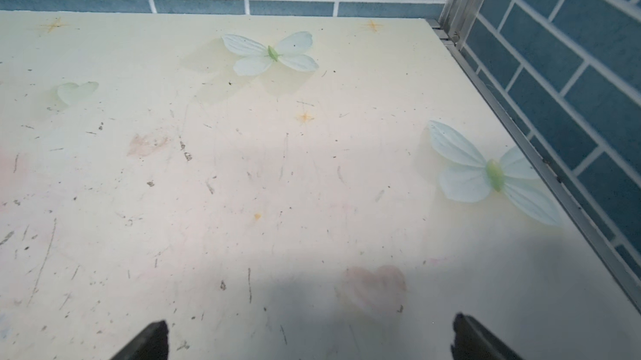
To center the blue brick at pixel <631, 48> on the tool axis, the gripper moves 27.8 cm right and 6.0 cm up.
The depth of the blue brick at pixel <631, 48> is 24.9 cm.
